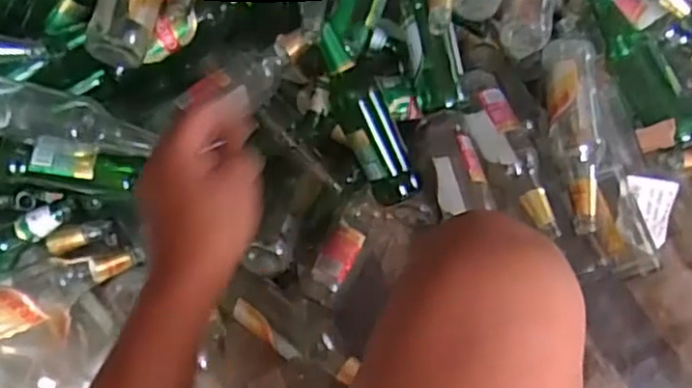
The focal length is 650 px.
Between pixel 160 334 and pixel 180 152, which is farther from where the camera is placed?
pixel 180 152

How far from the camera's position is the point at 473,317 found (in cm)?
33.5

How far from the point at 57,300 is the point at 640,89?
829 mm

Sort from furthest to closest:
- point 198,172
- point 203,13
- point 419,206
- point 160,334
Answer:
1. point 419,206
2. point 203,13
3. point 198,172
4. point 160,334

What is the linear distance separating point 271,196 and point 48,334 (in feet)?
1.100

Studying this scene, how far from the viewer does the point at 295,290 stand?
0.876m

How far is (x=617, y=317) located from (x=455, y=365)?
60.7 cm

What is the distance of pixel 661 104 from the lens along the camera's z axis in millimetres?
908

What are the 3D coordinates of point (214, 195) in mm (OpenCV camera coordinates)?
(-87, 1, 428)

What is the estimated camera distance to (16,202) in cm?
76.2

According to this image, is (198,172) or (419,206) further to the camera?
(419,206)

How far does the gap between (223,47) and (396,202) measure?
314 mm

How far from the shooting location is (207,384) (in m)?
0.831

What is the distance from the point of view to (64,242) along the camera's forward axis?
2.713 feet

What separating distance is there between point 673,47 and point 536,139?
0.235 m

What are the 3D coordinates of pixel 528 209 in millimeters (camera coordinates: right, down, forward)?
(235, 21, 835)

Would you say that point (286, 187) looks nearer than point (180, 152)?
No

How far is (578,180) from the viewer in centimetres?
84.3

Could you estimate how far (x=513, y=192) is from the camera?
2.816ft

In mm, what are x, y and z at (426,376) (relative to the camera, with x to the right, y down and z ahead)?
(42, 96, 338)

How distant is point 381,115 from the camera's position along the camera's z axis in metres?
0.838

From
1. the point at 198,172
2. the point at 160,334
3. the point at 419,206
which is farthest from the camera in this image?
the point at 419,206

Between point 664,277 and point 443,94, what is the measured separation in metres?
0.393
